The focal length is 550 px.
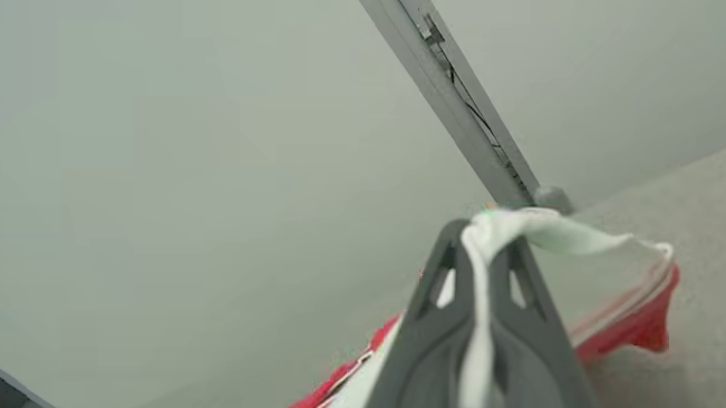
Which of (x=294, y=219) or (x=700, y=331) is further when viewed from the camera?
(x=294, y=219)

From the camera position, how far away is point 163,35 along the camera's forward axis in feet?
2.257

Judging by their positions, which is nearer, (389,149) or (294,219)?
(389,149)

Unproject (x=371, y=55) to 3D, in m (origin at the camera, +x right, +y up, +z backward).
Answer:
(0.011, 0.169, -0.634)

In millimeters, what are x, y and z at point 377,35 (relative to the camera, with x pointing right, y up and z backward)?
(17, 188, -619)

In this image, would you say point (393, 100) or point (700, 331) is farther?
point (393, 100)

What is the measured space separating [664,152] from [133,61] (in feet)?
2.107

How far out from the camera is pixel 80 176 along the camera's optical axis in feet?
2.743

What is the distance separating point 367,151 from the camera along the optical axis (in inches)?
27.62

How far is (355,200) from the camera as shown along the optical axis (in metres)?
0.748

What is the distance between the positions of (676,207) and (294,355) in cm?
33.0

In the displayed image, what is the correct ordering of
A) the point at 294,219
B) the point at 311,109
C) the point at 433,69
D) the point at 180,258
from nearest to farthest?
the point at 433,69 → the point at 311,109 → the point at 294,219 → the point at 180,258

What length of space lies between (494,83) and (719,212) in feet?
1.193

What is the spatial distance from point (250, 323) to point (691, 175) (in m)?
0.746

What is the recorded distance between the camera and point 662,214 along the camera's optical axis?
31.5cm

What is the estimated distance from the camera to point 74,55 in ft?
2.405

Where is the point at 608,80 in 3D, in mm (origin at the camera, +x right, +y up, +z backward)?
(272, 140, -573)

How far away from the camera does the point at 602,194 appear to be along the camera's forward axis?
2.145ft

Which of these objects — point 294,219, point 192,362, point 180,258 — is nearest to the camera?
point 294,219

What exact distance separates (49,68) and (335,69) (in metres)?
0.357

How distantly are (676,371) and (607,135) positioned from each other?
44.4 cm

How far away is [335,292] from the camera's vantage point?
2.776 feet

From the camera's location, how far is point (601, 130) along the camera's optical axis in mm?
608
